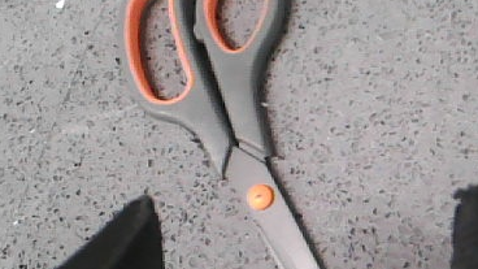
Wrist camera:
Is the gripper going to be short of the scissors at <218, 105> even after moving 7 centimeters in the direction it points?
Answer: yes
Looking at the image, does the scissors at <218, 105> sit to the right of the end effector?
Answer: no
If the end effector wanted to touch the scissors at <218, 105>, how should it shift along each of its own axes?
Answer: 3.7 centimeters left; 3.8 centimeters down; 14.5 centimeters forward
